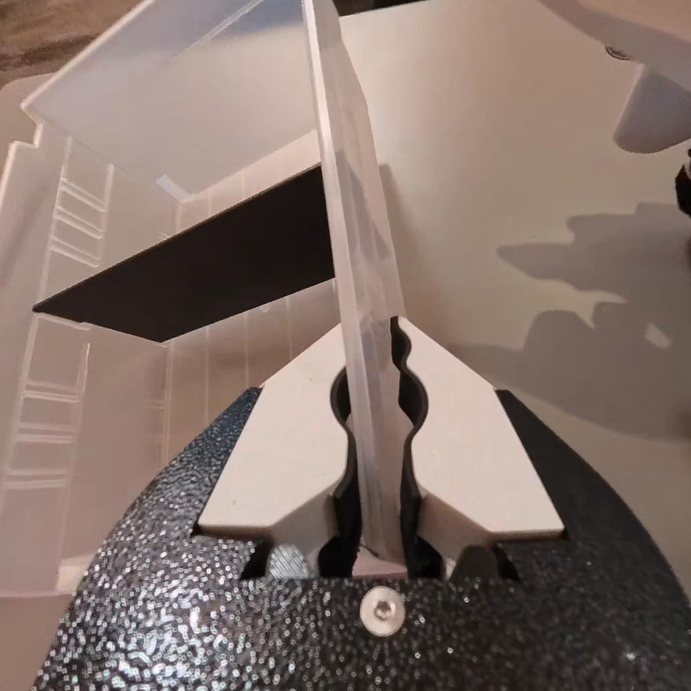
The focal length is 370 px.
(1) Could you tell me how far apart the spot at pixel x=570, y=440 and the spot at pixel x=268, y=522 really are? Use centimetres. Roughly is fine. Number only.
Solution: 17
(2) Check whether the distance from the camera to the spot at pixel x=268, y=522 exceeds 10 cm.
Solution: no
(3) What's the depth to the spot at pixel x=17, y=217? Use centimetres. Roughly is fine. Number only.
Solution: 23
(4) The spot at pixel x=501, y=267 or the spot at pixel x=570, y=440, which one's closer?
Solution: spot at pixel x=570, y=440
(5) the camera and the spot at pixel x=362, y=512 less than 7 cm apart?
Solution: no
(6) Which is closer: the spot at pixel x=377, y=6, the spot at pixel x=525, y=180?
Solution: spot at pixel x=525, y=180
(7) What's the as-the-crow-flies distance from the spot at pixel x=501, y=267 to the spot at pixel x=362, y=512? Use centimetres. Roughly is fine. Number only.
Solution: 18
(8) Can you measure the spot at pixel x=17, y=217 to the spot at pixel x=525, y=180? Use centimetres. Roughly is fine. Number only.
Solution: 30
